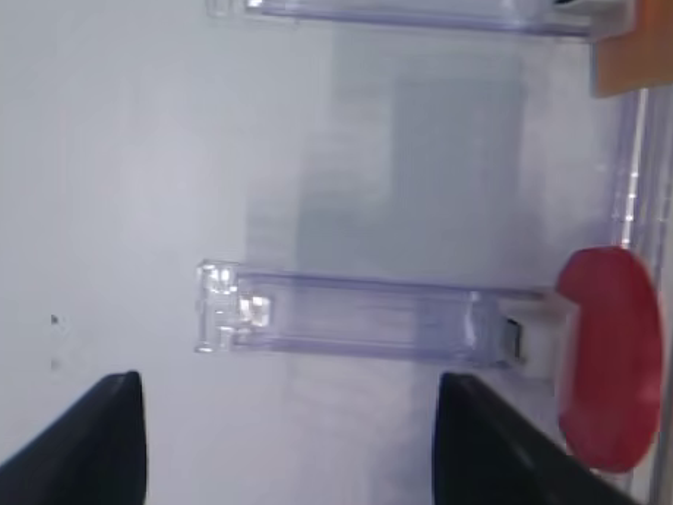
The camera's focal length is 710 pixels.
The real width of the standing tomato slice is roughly 0.033 m.
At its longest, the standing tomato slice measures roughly 0.077 m.
